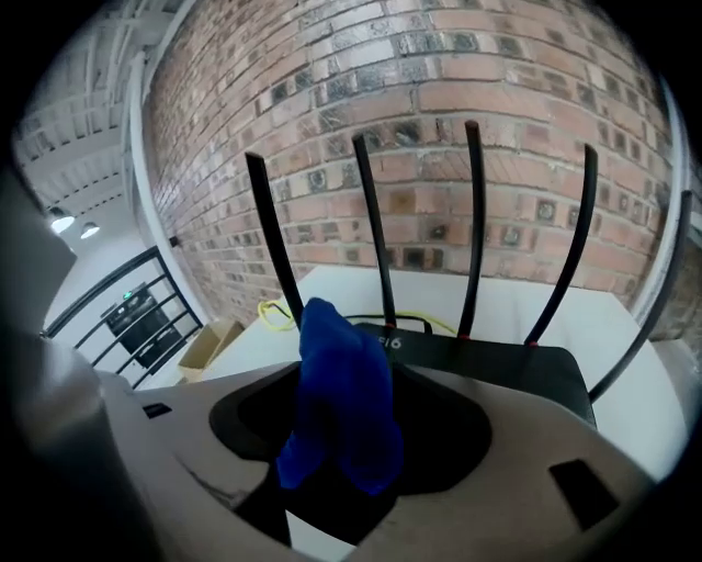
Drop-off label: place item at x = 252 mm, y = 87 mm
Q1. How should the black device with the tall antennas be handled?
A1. Lift it by its body rather than its antennas, and watch for attached cables.

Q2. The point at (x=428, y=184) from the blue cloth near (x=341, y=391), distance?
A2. roughly 33.6 cm

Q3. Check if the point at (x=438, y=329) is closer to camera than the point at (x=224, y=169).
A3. yes

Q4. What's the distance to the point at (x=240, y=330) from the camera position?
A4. roughly 107.8 cm

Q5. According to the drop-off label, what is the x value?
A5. 252 mm

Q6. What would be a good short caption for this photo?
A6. Robot gripper at work beside a Wi-Fi router

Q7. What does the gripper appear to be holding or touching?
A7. A soft blue cloth-like item

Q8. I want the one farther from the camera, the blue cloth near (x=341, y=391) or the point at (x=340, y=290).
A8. the point at (x=340, y=290)

